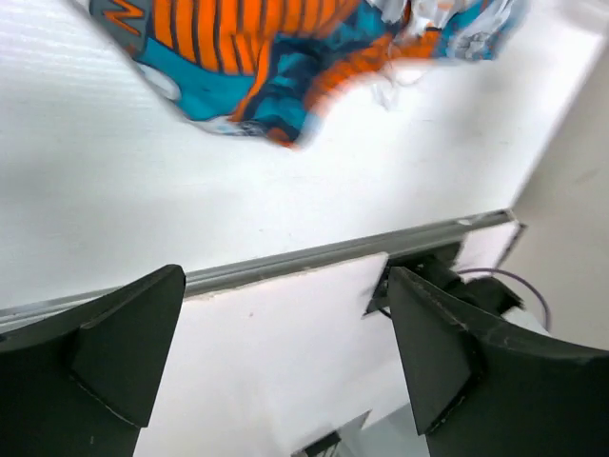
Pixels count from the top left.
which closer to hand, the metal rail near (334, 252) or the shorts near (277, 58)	The shorts
